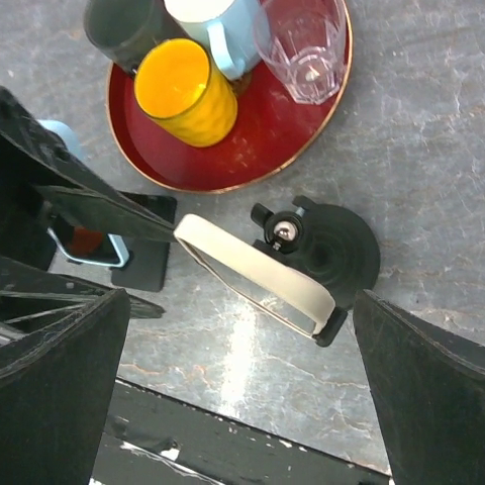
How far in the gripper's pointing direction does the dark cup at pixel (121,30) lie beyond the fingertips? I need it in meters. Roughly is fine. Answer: 0.42
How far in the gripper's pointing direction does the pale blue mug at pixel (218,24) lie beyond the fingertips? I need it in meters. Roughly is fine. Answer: 0.31
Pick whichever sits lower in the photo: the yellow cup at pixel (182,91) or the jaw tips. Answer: The jaw tips
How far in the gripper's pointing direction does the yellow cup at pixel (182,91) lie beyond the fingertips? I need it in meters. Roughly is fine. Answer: 0.28
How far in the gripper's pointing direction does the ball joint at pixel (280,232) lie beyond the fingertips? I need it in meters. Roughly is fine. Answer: 0.08
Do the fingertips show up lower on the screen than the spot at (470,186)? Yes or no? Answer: Yes
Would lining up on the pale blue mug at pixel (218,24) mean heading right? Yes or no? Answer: No
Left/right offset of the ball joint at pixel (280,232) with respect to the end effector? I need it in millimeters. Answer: right: 24
